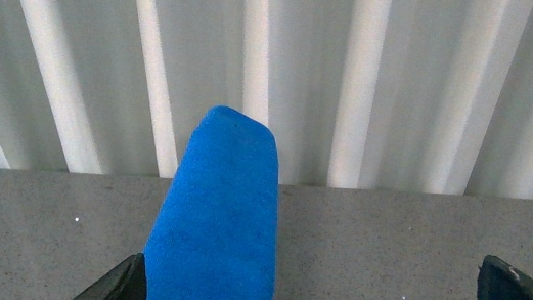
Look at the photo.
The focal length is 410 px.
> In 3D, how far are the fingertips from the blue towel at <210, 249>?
roughly 0.24 m
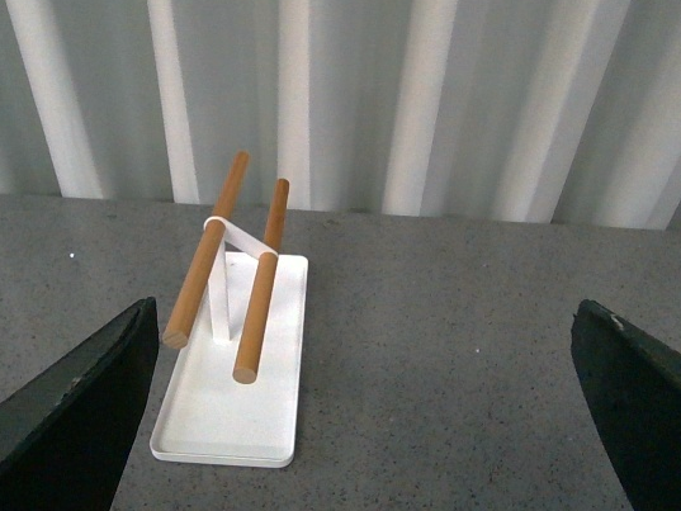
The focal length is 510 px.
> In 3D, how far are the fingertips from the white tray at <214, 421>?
roughly 0.35 m
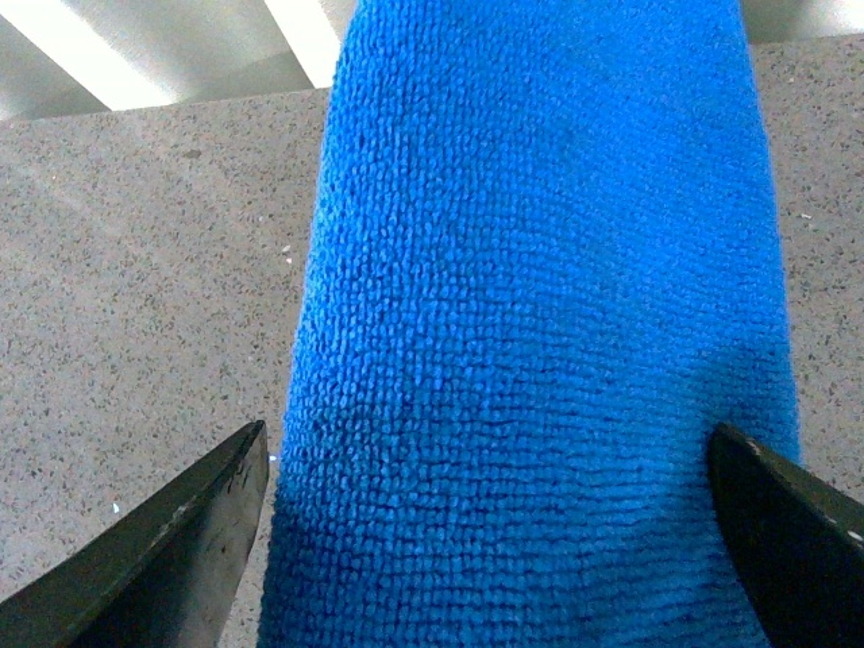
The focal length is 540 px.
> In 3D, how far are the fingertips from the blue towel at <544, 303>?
roughly 0.03 m
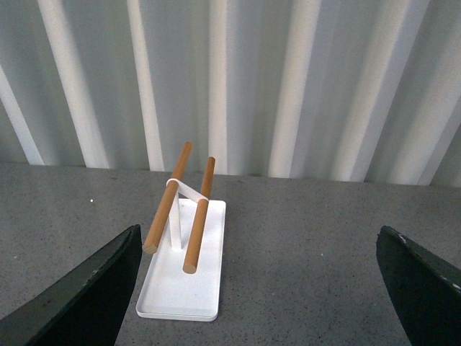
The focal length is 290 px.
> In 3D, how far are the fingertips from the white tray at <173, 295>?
roughly 0.35 m
